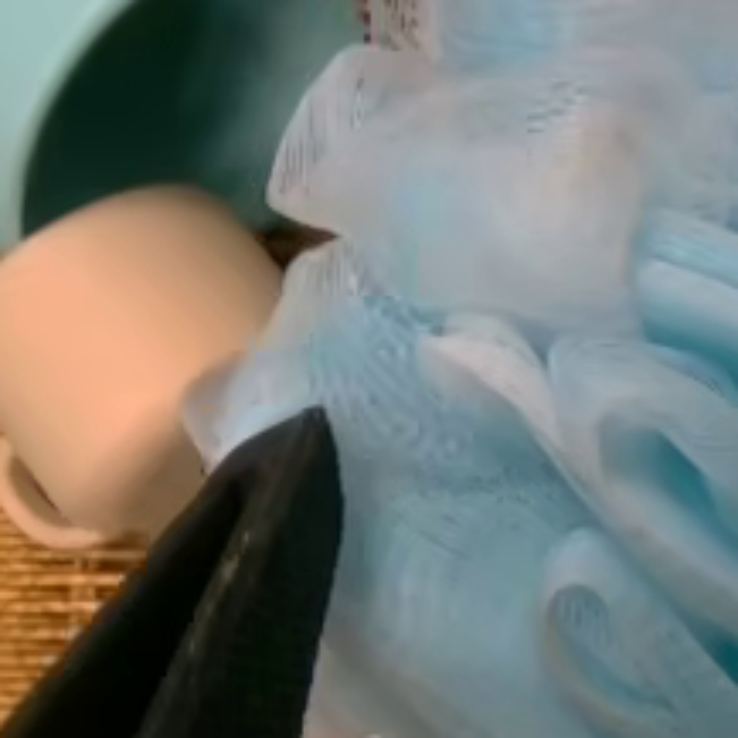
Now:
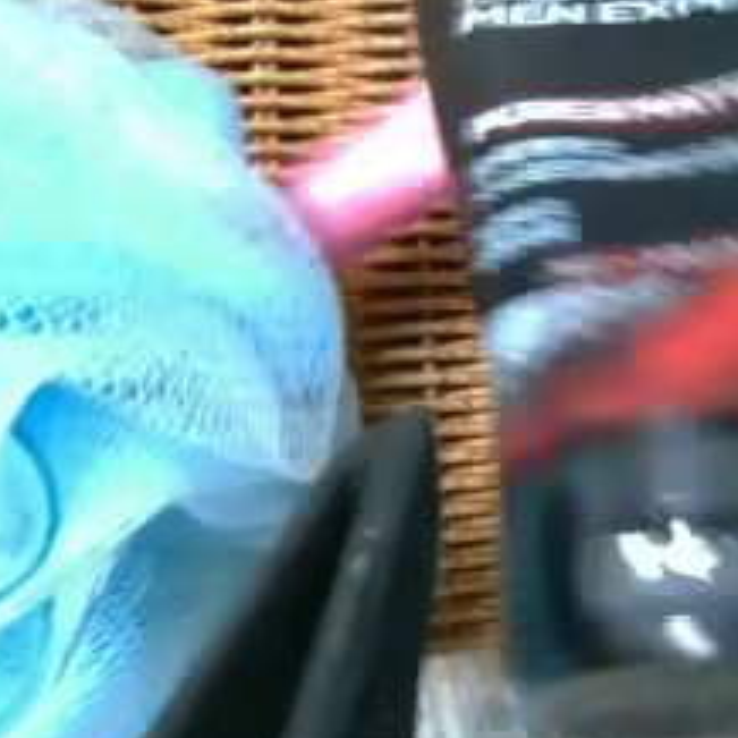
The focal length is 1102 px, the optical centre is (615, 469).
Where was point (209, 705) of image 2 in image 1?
on the gripper
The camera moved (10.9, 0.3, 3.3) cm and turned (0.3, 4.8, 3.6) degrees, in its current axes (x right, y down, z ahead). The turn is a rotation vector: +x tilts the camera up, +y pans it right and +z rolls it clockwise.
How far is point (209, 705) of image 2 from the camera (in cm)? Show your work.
Match in image 1: it moves with the camera, so can't triangulate
Depth by eye ≈ 8.4 cm
